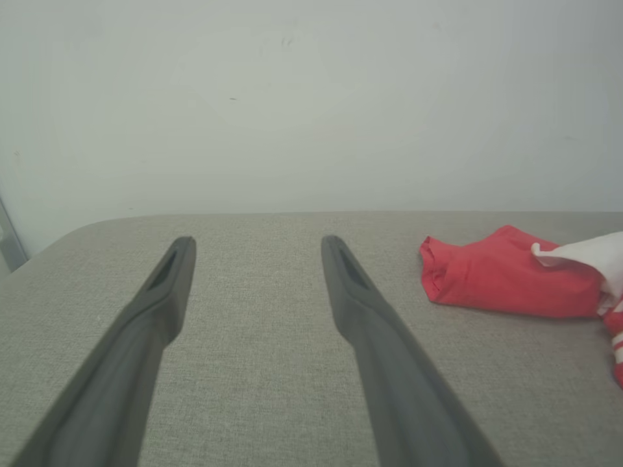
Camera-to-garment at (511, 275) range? 29.0 cm
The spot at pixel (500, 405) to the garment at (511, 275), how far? 10.9 cm
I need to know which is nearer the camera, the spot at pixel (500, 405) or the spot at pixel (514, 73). the spot at pixel (500, 405)
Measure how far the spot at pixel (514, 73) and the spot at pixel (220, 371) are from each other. 69.1 cm
